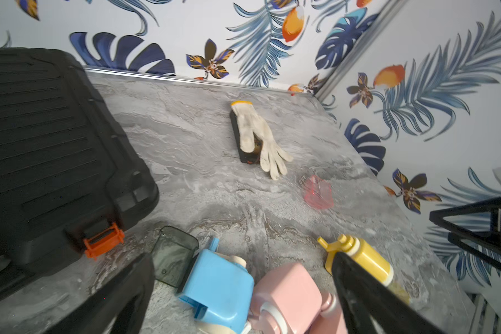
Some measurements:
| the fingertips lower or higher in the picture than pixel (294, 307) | Higher. |
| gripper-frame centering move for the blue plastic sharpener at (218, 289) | Left by 29 mm, down by 129 mm. |
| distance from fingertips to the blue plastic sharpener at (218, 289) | 146 mm. |
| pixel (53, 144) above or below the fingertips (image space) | Above. |
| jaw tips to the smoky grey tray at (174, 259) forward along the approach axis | 106 mm. |
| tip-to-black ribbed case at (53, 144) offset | Left by 205 mm, up by 9 mm, forward by 124 mm. |
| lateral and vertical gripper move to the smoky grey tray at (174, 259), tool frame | Left by 95 mm, down by 143 mm. |
